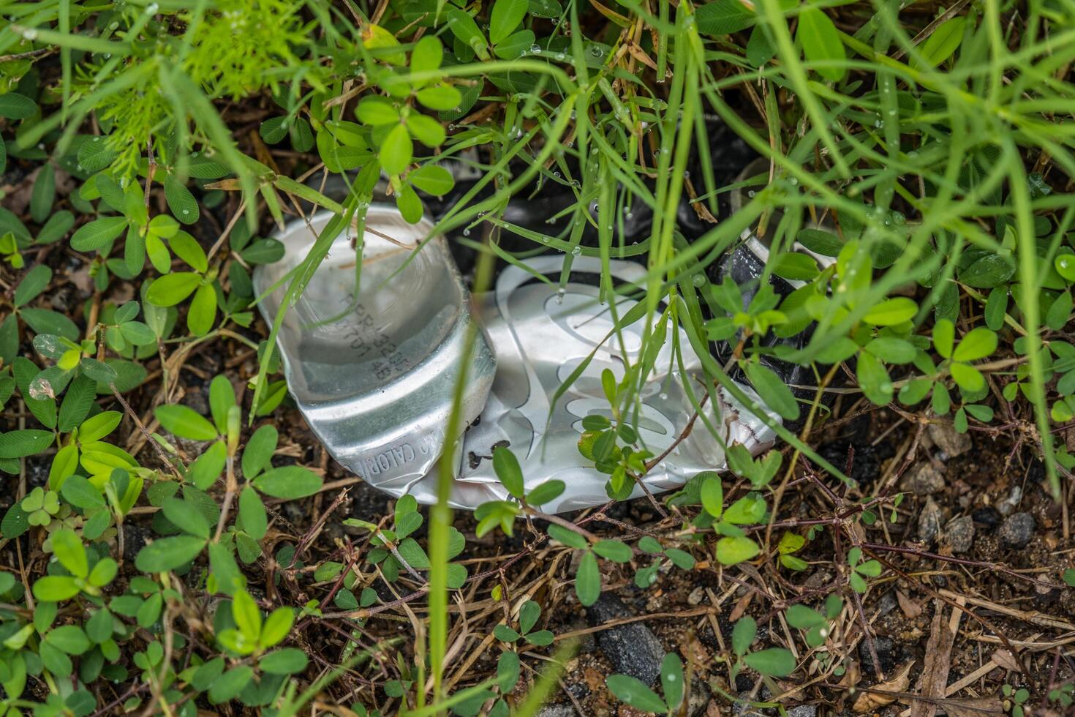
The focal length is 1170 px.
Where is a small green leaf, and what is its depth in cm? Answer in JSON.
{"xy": [820, 42], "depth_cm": 21.4}
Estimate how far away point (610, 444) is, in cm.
23.2
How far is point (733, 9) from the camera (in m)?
0.229
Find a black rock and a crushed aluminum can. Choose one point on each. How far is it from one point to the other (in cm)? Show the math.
Black rock: pixel (626, 641), depth ≈ 25.8 cm
Crushed aluminum can: pixel (530, 355), depth ≈ 27.4 cm
Gap in the image plane ≈ 6.7 cm
Depth gap = 27.4 - 25.8 = 1.6 cm
Straight-line distance = √(gap in the image plane² + depth gap²) = √(6.7² + 1.6²) = 6.9 cm
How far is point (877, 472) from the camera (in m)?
0.271
